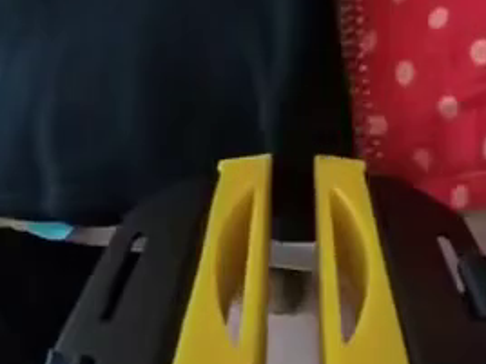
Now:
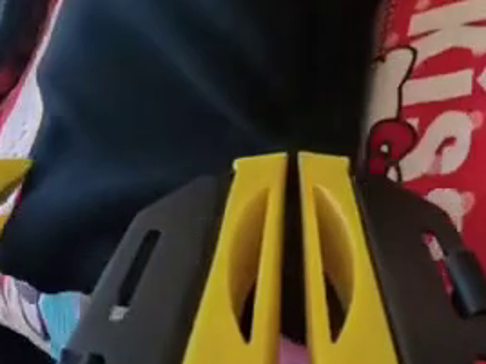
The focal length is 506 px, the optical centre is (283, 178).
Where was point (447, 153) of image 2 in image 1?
out of view
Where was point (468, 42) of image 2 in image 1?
out of view
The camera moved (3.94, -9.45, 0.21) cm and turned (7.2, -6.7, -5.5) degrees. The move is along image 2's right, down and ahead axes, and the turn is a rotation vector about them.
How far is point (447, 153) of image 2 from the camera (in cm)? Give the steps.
Same point in image 1: out of view, so can't triangulate
Depth by eye ≈ 19.9 cm
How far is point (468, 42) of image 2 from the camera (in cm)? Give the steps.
Same point in image 1: out of view, so can't triangulate
Depth by eye ≈ 21.1 cm
